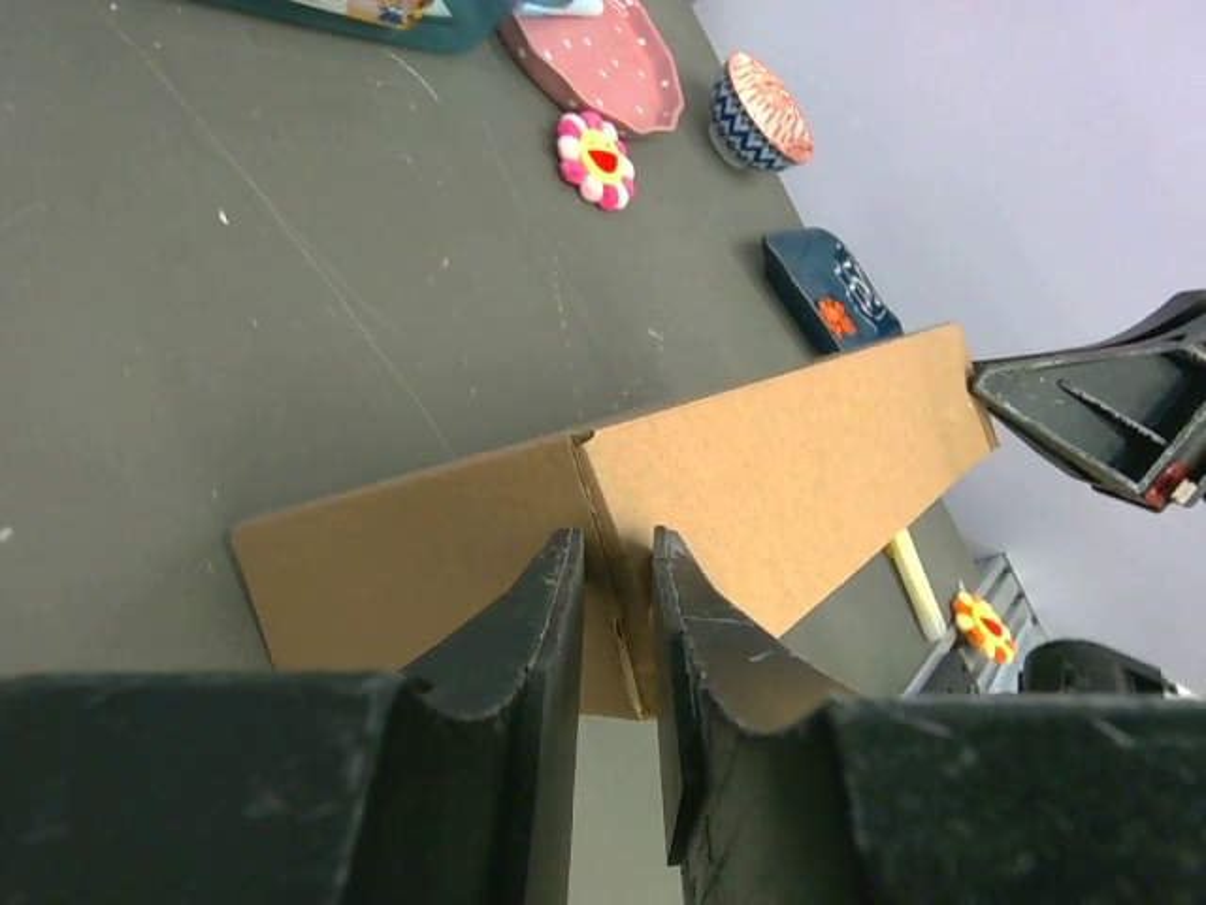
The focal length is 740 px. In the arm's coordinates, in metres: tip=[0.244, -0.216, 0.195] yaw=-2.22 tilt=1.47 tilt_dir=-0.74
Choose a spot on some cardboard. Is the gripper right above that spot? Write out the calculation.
Cardboard: pixel (788, 476)
Spot straight below the gripper: (617, 548)
Gap right in the picture ≈ 0.056 m
Gap up in the picture ≈ 0.036 m
Picture right, in the arm's axes = (cos(yaw), sin(yaw)) = (cos(-2.22), sin(-2.22)) = (-0.605, -0.797)
Picture up, in the arm's axes = (-sin(yaw), cos(yaw)) = (0.797, -0.605)
Move = gap right · picture right + gap up · picture up = 0.056 · (-0.605, -0.797) + 0.036 · (0.797, -0.605) = (-0.005, -0.066) m
Target = tip + move = (0.244, -0.216) + (-0.005, -0.066) = (0.239, -0.282) m
Distance to move = √((-0.005)² + (-0.066)²) = 0.066 m
Lined up (within 0.02 m)? 0.066 ≥ 0.02, so no
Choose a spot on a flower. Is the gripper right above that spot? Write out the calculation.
Flower: pixel (596, 164)
Spot straight below the gripper: (617, 548)
Gap right in the picture ≈ 0.109 m (as if seen from straight overhead; perspective puts the point's pixel left of the landing spot)
Gap up in the picture ≈ 0.377 m
Picture right, in the arm's axes = (cos(yaw), sin(yaw)) = (cos(-2.22), sin(-2.22)) = (-0.605, -0.797)
Picture up, in the arm's axes = (-sin(yaw), cos(yaw)) = (0.797, -0.605)
Move = gap right · picture right + gap up · picture up = 0.109 · (-0.605, -0.797) + 0.377 · (0.797, -0.605) = (0.235, -0.315) m
Target = tip + move = (0.244, -0.216) + (0.235, -0.315) = (0.479, -0.531) m
Distance to move = √(0.235² + (-0.315)²) = 0.393 m
Lined up (within 0.02 m)? 0.393 ≥ 0.02, so no
